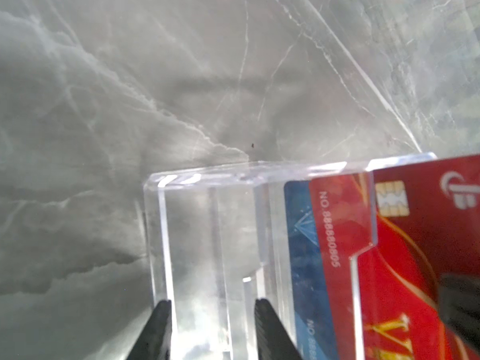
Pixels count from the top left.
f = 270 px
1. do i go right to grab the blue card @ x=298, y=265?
Yes
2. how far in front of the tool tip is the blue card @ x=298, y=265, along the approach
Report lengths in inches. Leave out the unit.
1
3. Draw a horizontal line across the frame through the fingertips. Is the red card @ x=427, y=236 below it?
No
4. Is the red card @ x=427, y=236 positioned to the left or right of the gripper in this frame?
right
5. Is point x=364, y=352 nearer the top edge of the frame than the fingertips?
No
